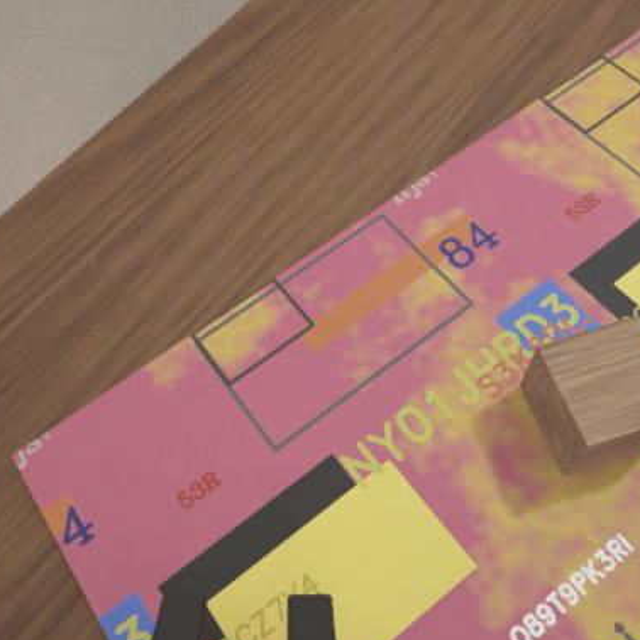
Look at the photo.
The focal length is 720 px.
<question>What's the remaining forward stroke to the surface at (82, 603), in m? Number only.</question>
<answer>0.114</answer>
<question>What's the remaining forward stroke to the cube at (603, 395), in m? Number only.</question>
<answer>0.113</answer>
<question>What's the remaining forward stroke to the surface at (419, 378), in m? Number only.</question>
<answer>0.164</answer>
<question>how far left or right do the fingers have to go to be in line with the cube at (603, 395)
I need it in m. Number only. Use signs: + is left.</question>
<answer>-0.120</answer>
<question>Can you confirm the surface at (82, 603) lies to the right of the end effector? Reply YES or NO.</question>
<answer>NO</answer>
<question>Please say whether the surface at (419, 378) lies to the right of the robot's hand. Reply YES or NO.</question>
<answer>YES</answer>
